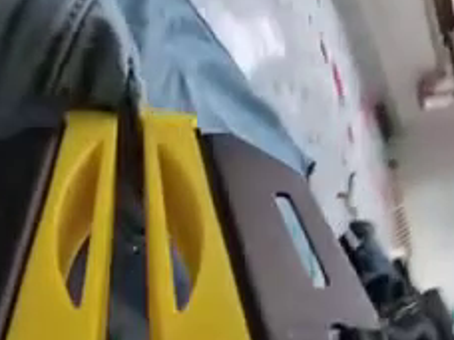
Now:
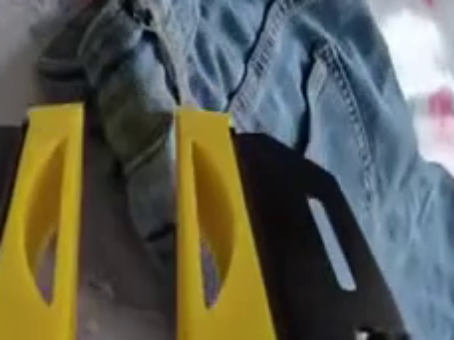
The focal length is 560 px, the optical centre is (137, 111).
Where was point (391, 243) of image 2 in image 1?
hidden
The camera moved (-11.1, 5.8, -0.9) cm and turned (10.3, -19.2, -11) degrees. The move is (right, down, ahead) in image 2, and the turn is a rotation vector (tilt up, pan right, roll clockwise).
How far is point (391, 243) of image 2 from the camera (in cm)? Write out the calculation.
In image 1: hidden, so can't triangulate
Depth by eye ≈ 35.7 cm
